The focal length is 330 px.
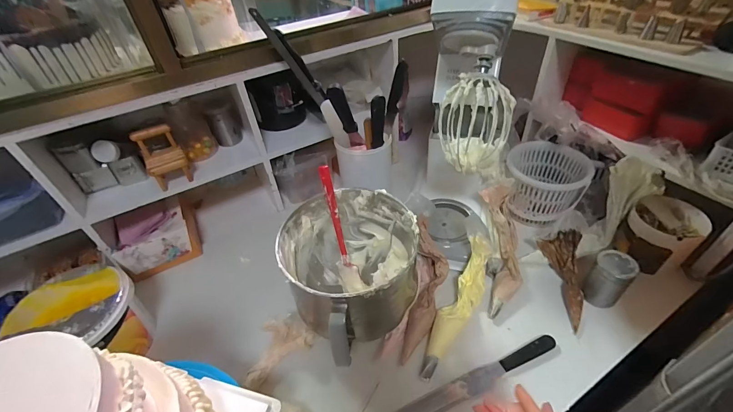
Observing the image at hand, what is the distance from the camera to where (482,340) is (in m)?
0.60

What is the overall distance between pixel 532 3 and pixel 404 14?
30.7 cm

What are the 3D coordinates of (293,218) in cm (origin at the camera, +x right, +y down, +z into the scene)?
(-12.7, 2.2, 58.4)

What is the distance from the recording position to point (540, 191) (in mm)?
741

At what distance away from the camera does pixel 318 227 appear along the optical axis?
0.65m

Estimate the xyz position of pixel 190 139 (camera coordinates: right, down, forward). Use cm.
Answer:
(-40.7, -15.3, 77.1)

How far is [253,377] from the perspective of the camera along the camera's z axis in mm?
540

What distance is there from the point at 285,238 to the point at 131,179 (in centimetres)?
43.6

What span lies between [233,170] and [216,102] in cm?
16.0

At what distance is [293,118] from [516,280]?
639mm

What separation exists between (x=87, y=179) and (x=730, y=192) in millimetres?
1187

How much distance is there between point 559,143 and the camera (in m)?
0.79

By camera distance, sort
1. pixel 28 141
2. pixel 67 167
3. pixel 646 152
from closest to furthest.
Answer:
pixel 28 141, pixel 67 167, pixel 646 152

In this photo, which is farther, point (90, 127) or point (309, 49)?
point (309, 49)

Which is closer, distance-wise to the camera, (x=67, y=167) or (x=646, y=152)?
(x=67, y=167)

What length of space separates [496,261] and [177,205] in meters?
0.76

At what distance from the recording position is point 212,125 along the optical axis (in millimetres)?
789

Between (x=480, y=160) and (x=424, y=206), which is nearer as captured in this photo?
(x=480, y=160)

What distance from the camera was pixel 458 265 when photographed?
0.71m

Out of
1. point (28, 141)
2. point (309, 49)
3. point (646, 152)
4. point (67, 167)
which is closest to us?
point (28, 141)

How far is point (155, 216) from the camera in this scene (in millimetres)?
787

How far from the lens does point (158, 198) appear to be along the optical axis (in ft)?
2.59

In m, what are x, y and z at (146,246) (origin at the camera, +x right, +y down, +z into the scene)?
(-0.464, 0.085, 0.703)
